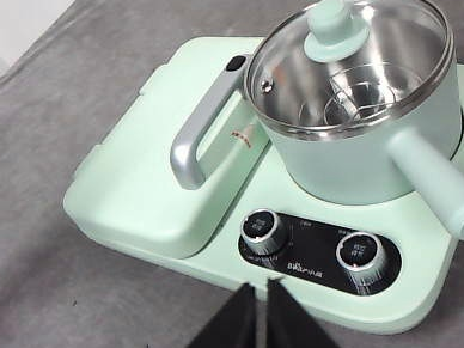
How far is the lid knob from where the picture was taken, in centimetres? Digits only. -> 38.0
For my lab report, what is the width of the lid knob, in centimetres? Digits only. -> 4.3
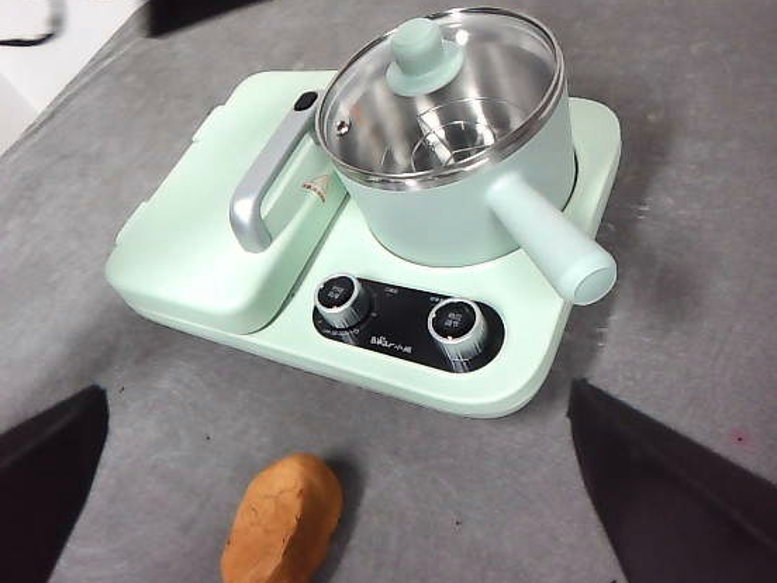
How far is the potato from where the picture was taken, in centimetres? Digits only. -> 37.3
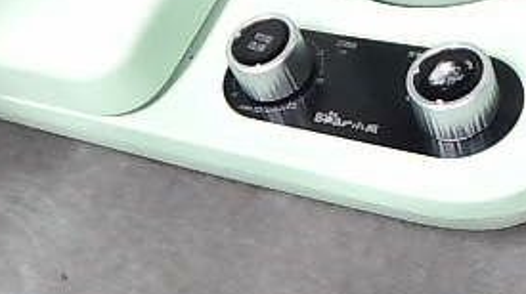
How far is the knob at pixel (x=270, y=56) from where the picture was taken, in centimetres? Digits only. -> 36.1
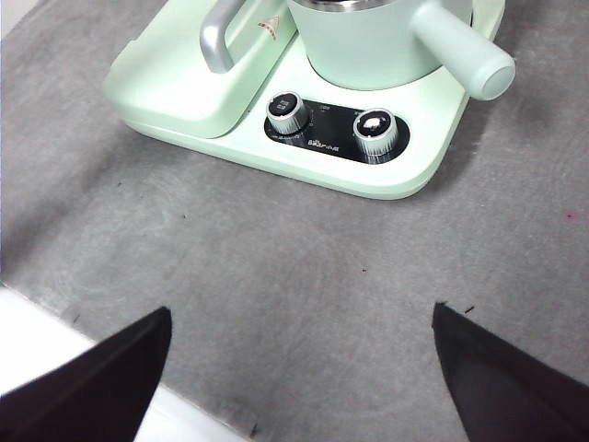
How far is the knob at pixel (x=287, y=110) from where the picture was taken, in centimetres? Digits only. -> 35.7
